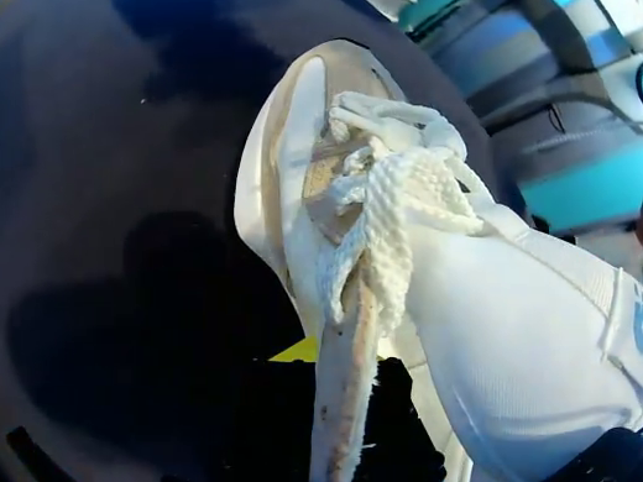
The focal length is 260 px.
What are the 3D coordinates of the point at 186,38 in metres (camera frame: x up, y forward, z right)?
(0.192, 0.169, -0.132)

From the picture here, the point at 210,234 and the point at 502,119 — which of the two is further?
the point at 502,119

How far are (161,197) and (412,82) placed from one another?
32.2cm

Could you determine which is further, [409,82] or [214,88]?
[409,82]

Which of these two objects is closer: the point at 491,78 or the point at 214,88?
the point at 214,88

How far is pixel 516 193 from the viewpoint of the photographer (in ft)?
1.210

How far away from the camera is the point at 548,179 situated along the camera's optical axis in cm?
160.1

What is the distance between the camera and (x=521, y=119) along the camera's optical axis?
79.7cm

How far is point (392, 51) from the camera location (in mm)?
286

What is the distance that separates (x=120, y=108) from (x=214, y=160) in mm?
99

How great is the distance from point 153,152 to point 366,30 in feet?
1.048

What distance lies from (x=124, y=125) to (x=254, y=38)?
153mm

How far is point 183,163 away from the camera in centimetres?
16.0

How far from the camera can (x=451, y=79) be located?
0.547m

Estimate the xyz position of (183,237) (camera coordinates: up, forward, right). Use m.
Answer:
(0.002, 0.155, -0.090)

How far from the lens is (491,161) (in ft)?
1.120

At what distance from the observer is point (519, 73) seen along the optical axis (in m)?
0.398

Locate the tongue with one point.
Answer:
(350,326)
